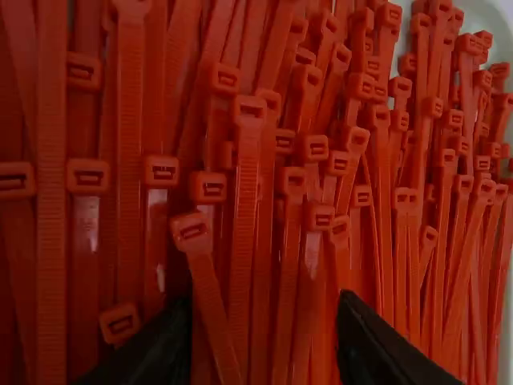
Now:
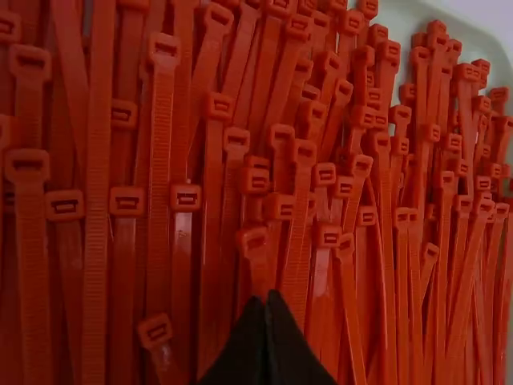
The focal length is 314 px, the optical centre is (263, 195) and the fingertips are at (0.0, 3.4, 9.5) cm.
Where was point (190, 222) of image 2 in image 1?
[165, 200]
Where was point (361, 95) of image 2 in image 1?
[359, 63]
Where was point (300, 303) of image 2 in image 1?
[289, 291]
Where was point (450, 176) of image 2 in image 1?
[452, 155]
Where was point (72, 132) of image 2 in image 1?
[18, 92]
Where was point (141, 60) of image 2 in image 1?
[104, 7]
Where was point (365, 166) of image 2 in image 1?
[361, 140]
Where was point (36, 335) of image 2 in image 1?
out of view
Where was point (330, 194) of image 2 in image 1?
[323, 171]
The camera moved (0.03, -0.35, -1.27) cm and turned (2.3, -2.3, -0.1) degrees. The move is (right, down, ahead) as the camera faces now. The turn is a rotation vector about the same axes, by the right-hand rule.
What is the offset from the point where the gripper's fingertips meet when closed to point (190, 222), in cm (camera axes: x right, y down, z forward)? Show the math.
Same point in image 1: (165, 200)
Lens distortion: small, but the point shifts too little to triangulate reliably
Depth by eye: about 9.8 cm
Right of the camera = (x - centre x) * depth / focal length = (190 - 263) * 9.8 / 314 = -2.3 cm
Down from the camera = (y - centre y) * depth / focal length = (222 - 195) * 9.8 / 314 = 0.8 cm
Offset = (right, down, depth) - fingertips = (-2.3, 0.8, 9.8) - (0.0, 3.4, 9.5) = (-2.3, -2.6, 0.3) cm
If I closed now, would that point be between the fingertips? no
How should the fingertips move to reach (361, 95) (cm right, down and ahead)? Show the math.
Same point in image 1: (359, 63)
Lens distortion: small
Corrected for the turn = (359, 63) rotated by (-2.3, 2.3, 0.1) degrees = (372, 76)
Parallax in y = 76 - 95 = -19 px
Pixels from centre = 76 - 195 = -119 px
Depth = (focal length * move down - pixels from centre * move ahead) / parallax = (314 * (-0.35) - (-119) * (-1.27)) / (-19) = (-109.9 - 151.13) / (-19) = -261.03 / (-19) = 13.7 cm
Right of the camera = (x - centre x) * depth / focal length = (361 - 263) * 13.7 / 314 = 4.3 cm
Down from the camera = (y - centre y) * depth / focal length = (95 - 195) * 13.7 / 314 = -4.4 cm
Offset = (right, down, depth) - fingertips = (4.3, -4.4, 13.7) - (0.0, 3.4, 9.5) = (4.3, -7.8, 4.2) cm
If I closed now, would that point be between the fingertips? no
